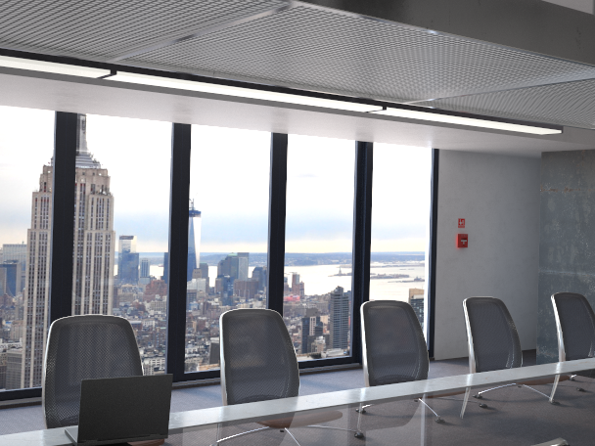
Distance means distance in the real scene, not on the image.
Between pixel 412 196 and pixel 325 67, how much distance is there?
671cm

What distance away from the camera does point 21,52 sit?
4.57 m

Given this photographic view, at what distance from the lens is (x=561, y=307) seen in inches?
251

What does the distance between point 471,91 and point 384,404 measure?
1.62 metres

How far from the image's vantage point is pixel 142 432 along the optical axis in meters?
3.58

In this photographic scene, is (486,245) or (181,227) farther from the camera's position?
(486,245)

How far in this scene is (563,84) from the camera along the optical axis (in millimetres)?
3848

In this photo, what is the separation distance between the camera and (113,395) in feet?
11.5

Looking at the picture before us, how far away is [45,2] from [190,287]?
20.0 ft

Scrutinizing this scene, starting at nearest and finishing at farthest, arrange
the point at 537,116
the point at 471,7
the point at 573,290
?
the point at 471,7 → the point at 537,116 → the point at 573,290

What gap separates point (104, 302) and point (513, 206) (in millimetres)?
5641

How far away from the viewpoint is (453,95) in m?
4.18

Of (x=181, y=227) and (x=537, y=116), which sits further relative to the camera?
(x=181, y=227)

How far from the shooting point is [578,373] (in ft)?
17.8

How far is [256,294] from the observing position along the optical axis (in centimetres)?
905

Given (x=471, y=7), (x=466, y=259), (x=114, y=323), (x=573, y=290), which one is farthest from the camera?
(x=466, y=259)

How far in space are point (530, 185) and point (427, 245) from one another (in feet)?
6.64

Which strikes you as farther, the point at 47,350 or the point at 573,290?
the point at 573,290

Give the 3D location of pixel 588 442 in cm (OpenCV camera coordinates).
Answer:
(125, 95, 369)

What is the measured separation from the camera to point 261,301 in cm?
908

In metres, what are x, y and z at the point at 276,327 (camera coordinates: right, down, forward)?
(-0.12, 0.58, 4.88)

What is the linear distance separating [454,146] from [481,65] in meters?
6.45

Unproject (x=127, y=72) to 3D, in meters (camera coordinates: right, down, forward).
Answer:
(-0.95, -0.84, 4.92)
